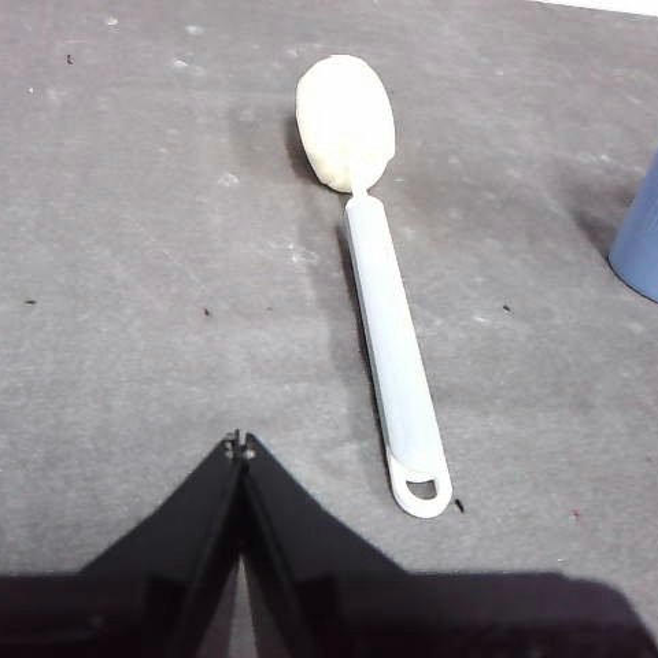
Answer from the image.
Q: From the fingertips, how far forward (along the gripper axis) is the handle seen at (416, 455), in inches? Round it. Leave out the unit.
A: 3
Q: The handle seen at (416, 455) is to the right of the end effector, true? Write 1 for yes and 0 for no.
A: 1
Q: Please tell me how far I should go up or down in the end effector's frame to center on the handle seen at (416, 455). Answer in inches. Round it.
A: down by 2
